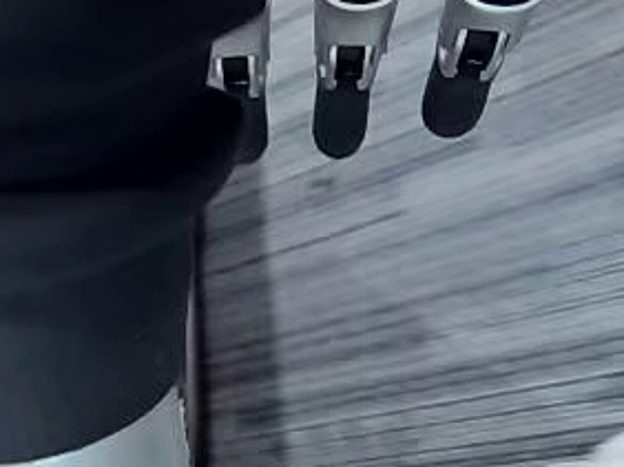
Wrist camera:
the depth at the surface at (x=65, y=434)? The distance from the camera to the surface at (x=65, y=434) comes out to 66 millimetres.
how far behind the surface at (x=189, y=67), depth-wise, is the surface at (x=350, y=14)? The front-to-back separation from the surface at (x=189, y=67) back to the surface at (x=350, y=14) is 102 millimetres.
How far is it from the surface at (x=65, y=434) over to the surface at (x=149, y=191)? The straight-line distance between the surface at (x=65, y=434) and the surface at (x=149, y=191) is 28 millimetres.
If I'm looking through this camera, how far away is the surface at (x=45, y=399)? The camera sees the surface at (x=45, y=399) at a depth of 63 millimetres.
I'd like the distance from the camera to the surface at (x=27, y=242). The surface at (x=27, y=242) has a depth from the camera of 53 millimetres.
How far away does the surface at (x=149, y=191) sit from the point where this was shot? Seen from the camera, the surface at (x=149, y=191) lies at a depth of 60 millimetres.
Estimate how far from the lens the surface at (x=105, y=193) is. The estimated depth of the surface at (x=105, y=193) from the camera is 56 millimetres.
